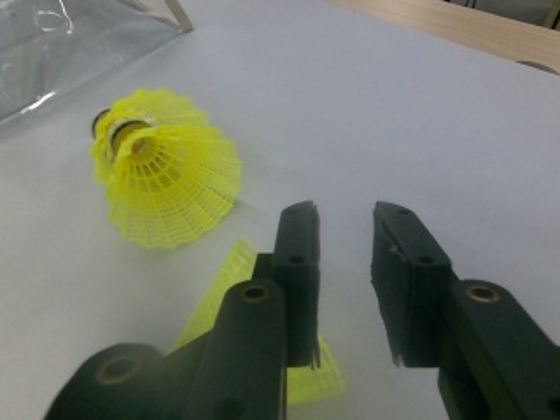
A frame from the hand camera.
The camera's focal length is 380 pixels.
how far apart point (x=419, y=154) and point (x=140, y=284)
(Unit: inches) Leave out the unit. 6.6
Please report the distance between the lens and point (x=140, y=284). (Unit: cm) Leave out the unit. 19.2
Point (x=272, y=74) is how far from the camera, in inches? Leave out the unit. 11.3
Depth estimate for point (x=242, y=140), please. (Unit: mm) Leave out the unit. 246
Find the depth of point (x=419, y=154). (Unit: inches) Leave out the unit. 8.7
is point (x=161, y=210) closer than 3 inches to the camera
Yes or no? no
